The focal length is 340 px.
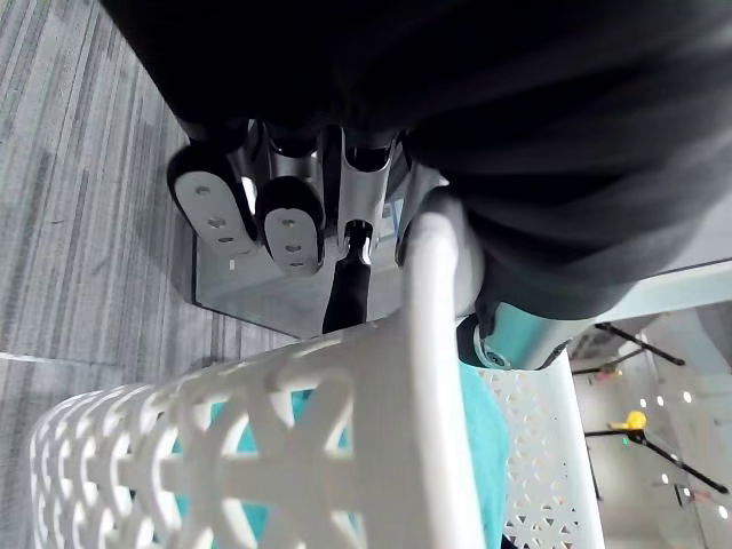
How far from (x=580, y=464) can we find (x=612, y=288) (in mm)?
181

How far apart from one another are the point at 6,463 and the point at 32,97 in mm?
626

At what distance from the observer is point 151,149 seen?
82.3 cm

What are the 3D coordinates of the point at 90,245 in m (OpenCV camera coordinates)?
(-0.547, -0.076, 0.667)

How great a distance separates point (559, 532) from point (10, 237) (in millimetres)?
820

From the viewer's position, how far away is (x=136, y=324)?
0.713 metres

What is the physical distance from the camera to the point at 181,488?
3.66 inches

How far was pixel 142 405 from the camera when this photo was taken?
0.372ft

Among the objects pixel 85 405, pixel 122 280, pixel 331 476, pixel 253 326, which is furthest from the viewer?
pixel 253 326

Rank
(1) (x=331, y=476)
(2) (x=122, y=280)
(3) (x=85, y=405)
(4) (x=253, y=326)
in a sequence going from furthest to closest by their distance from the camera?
(4) (x=253, y=326)
(2) (x=122, y=280)
(3) (x=85, y=405)
(1) (x=331, y=476)

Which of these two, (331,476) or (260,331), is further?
(260,331)

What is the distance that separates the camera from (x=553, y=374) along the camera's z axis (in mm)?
201

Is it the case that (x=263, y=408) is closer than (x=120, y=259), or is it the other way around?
(x=263, y=408)

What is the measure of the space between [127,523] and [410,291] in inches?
4.66

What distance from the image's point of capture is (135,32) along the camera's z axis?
0.060 meters

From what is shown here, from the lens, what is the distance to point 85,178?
2.233 ft

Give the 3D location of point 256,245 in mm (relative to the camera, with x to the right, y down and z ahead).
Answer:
(-40, -13, 116)

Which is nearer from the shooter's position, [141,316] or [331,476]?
[331,476]

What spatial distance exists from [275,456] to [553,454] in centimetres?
19.0

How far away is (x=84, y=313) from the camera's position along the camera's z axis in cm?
63.3

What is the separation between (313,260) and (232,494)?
0.225ft

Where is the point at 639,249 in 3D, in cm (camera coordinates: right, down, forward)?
(4.7, -0.6, 6.1)

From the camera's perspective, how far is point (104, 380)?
64.1 centimetres
